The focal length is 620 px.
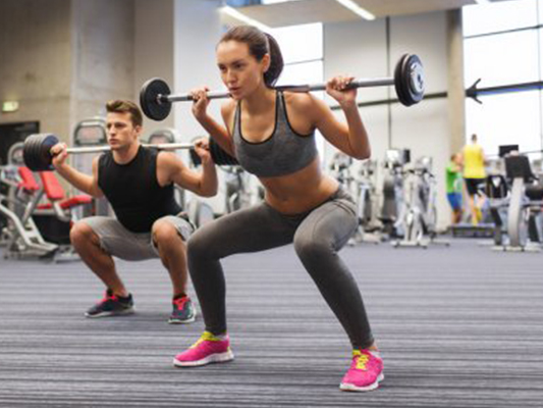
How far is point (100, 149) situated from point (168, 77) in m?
7.31

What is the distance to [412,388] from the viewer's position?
1.51 meters

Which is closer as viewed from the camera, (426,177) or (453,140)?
(426,177)

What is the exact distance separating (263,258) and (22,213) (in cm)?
264

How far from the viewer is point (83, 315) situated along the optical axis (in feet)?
8.72

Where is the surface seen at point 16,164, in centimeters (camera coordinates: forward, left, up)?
(708, 290, 45)

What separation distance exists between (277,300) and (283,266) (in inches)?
72.6

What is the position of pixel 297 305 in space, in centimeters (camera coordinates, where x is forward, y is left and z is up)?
(289, -12, -47)

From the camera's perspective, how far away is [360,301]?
1.55m

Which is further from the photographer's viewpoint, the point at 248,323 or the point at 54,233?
the point at 54,233

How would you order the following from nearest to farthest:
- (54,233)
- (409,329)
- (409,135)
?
1. (409,329)
2. (54,233)
3. (409,135)

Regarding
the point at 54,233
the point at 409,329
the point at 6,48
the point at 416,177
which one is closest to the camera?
the point at 409,329

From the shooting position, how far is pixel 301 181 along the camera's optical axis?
1644 millimetres

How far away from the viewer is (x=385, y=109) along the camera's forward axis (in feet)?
39.9

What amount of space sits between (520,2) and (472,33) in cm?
92

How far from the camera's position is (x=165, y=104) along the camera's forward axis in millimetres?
2043

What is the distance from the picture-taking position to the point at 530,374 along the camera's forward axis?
5.33ft

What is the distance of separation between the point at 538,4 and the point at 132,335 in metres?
10.6

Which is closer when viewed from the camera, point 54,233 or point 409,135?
point 54,233

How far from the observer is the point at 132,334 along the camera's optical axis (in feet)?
7.38

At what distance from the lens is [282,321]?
246cm

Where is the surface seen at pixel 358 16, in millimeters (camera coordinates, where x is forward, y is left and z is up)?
(11387, -1576, 3404)

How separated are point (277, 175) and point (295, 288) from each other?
200 cm
